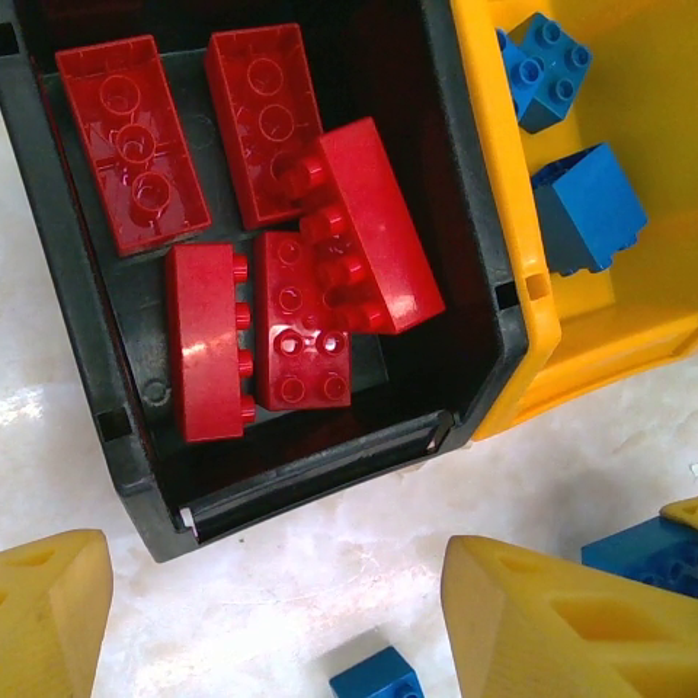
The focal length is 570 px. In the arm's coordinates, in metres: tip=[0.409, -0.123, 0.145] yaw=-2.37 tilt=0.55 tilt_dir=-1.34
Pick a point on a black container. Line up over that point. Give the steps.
Black container: pixel (387, 64)
Where the gripper would land: (180, 452)
Offset right in the picture: about 0.056 m
Offset up in the picture: about 0.125 m
Picture right, in the arm's axes = (cos(yaw), sin(yaw)) = (cos(-2.37), sin(-2.37)) = (-0.717, -0.697)
Picture up, in the arm's axes = (-sin(yaw), cos(yaw)) = (0.697, -0.717)
Move = offset right * picture right + offset up * picture up = 0.056 * (-0.717, -0.697) + 0.125 * (0.697, -0.717) = (0.047, -0.129) m
Goal = tip + move = (0.409, -0.123) + (0.047, -0.129) = (0.456, -0.252) m
Distance to move = sqrt(0.047^2 + (-0.129)^2) = 0.137 m
Lined up to begin with (within 0.02 m)? 0.137 >= 0.02, so no
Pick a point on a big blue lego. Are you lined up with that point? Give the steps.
Big blue lego: pixel (662, 553)
Where the gripper would land: (180, 452)
Offset right in the picture: about 0.199 m
Offset up in the picture: about -0.047 m
Picture right, in the arm's axes = (cos(yaw), sin(yaw)) = (cos(-2.37), sin(-2.37)) = (-0.717, -0.697)
Picture up, in the arm's axes = (-sin(yaw), cos(yaw)) = (0.697, -0.717)
Move = offset right * picture right + offset up * picture up = 0.199 * (-0.717, -0.697) + (-0.047) * (0.697, -0.717) = (-0.175, -0.105) m
Goal = tip + move = (0.409, -0.123) + (-0.175, -0.105) = (0.234, -0.228) m
Distance to move = sqrt((-0.175)^2 + (-0.105)^2) = 0.204 m
Lined up (within 0.02 m)? 0.204 >= 0.02, so no
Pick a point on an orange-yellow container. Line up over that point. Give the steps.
Orange-yellow container: pixel (665, 87)
Where the gripper would land: (180, 452)
Offset right in the picture: about 0.178 m
Offset up in the picture: about 0.139 m
Picture right, in the arm's axes = (cos(yaw), sin(yaw)) = (cos(-2.37), sin(-2.37)) = (-0.717, -0.697)
Picture up, in the arm's axes = (-sin(yaw), cos(yaw)) = (0.697, -0.717)
Move = offset right * picture right + offset up * picture up = 0.178 * (-0.717, -0.697) + 0.139 * (0.697, -0.717) = (-0.031, -0.224) m
Goal = tip + move = (0.409, -0.123) + (-0.031, -0.224) = (0.378, -0.347) m
Distance to move = sqrt((-0.031)^2 + (-0.224)^2) = 0.226 m
Lined up to begin with (within 0.02 m)? 0.226 >= 0.02, so no
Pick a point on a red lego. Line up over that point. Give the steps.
Red lego: pixel (115, 83)
Where the gripper would land: (180, 452)
Offset right in the picture: about -0.024 m
Offset up in the picture: about 0.123 m
Picture right, in the arm's axes = (cos(yaw), sin(yaw)) = (cos(-2.37), sin(-2.37)) = (-0.717, -0.697)
Picture up, in the arm's axes = (-sin(yaw), cos(yaw)) = (0.697, -0.717)
Move = offset right * picture right + offset up * picture up = -0.024 * (-0.717, -0.697) + 0.123 * (0.697, -0.717) = (0.103, -0.071) m
Goal = tip + move = (0.409, -0.123) + (0.103, -0.071) = (0.512, -0.194) m
Distance to move = sqrt(0.103^2 + (-0.071)^2) = 0.125 m
Lined up to begin with (within 0.02 m)? 0.125 >= 0.02, so no
